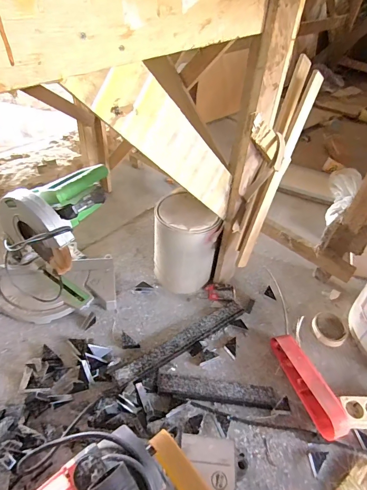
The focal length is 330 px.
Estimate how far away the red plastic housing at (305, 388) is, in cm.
75.5
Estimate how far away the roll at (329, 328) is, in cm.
89.2
